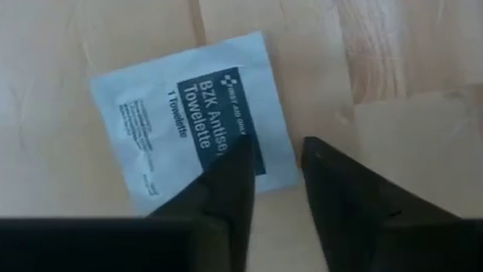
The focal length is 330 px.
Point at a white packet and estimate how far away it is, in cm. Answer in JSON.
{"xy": [180, 102], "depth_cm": 9.2}
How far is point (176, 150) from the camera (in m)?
0.094
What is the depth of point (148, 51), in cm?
9.1
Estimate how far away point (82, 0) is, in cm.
9.1
